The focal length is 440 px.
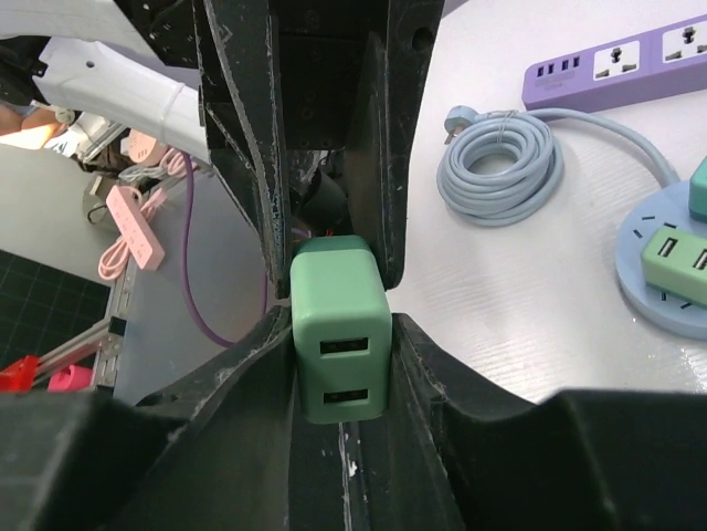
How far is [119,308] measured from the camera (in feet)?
2.616

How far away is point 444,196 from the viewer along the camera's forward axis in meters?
0.424

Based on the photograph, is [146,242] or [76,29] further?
[146,242]

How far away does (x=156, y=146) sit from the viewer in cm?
88.7

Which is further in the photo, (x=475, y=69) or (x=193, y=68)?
(x=475, y=69)

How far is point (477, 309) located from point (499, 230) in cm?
7.7

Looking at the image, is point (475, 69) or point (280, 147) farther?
point (475, 69)

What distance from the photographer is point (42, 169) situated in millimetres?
1374

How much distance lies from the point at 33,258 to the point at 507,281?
1471mm

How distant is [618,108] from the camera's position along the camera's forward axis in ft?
1.246

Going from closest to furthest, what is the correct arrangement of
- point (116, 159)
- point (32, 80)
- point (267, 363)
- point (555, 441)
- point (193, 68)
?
point (555, 441)
point (267, 363)
point (193, 68)
point (32, 80)
point (116, 159)

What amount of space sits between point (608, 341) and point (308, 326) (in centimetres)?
28.8

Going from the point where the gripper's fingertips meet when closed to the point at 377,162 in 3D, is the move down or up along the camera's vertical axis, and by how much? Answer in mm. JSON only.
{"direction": "up", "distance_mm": 51}

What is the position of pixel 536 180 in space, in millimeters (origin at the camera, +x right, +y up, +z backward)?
(159, 70, -369)

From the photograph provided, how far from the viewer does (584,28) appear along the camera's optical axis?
1.432 feet

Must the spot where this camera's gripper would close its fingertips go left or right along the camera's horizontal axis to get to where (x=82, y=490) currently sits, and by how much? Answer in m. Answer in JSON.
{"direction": "left", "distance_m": 0.017}

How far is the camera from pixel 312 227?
0.515m

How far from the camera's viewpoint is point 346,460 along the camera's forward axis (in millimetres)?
396

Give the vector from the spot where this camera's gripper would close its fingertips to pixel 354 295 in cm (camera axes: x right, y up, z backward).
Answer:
(0.3, 1.0, 3.7)

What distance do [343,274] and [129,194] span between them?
36.74 inches

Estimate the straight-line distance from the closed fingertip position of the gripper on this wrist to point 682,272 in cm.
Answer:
20.8

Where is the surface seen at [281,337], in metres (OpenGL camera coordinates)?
(-0.017, -0.018, -0.104)

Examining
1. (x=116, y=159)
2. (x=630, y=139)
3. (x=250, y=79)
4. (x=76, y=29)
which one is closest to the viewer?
(x=250, y=79)

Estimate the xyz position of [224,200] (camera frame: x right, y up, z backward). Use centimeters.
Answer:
(-21.2, 10.3, -72.8)

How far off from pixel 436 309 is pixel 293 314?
31.2 centimetres

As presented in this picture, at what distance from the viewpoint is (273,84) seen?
0.127 m

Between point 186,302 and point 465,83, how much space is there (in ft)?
1.646
